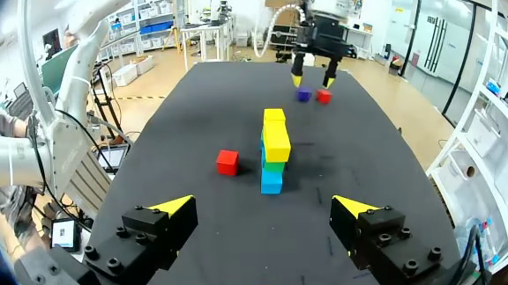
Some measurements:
> Check this for me: is the yellow cube at (275,135) wider than 5 centimeters?
No.
> Hey, how would you shift the yellow cube at (275,135) so it ends up where the red cube at (227,159) is? Use the camera's left/right, up/down and forward/back.
Left: 7.6 centimeters, then down: 3.9 centimeters, then forward: 3.8 centimeters.
> To reach where the purple cube at (302,93) sits, must the yellow cube at (275,135) move closer to the camera or farther from the camera?
Farther.
> If the robot picked up the purple cube at (302,93), which way would it have to carry it in the image to reach the red cube at (227,159), down or up?
Down.
